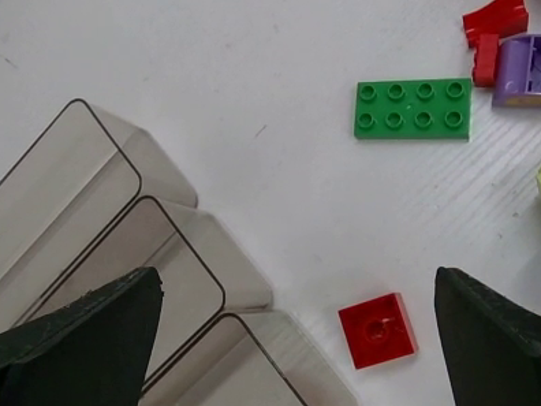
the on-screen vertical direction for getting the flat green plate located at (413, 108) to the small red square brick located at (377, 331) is down
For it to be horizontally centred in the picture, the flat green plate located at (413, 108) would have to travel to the left.
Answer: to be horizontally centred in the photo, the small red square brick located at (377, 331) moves left.
